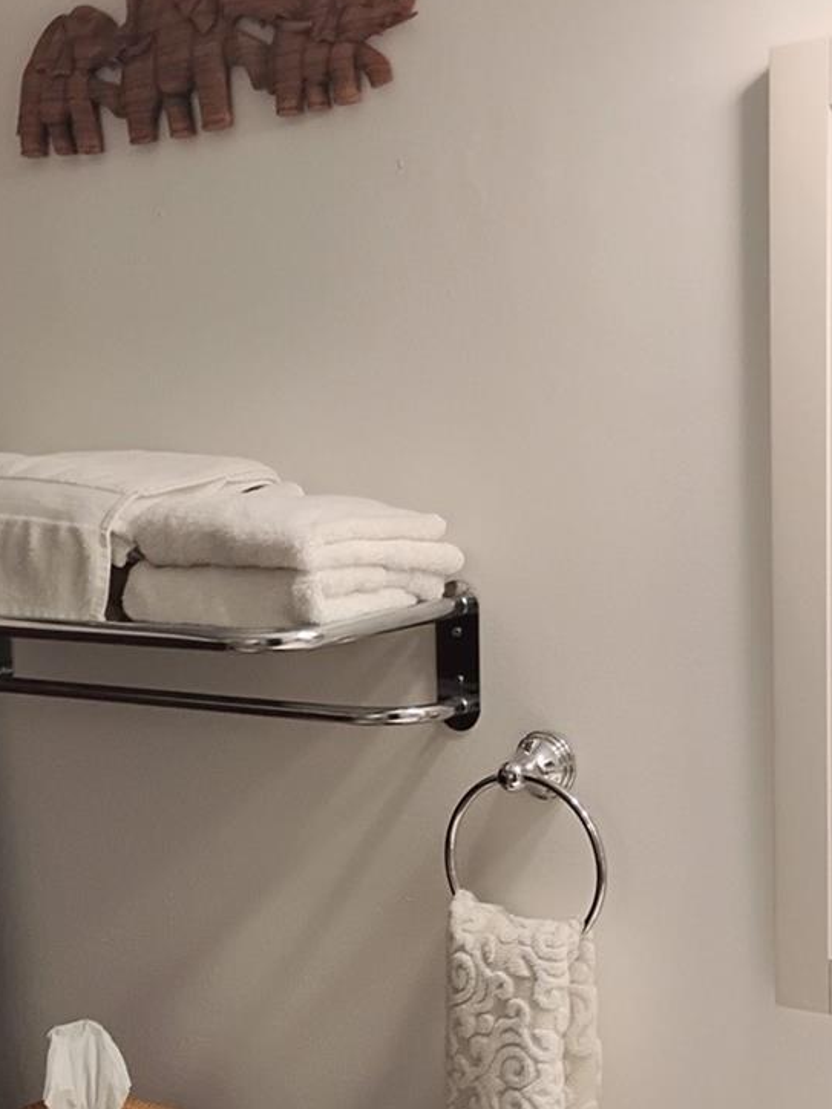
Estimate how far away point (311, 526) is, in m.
1.61
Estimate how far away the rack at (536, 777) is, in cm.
163.7
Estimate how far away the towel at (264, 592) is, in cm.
165.8
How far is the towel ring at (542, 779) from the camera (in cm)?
163.7
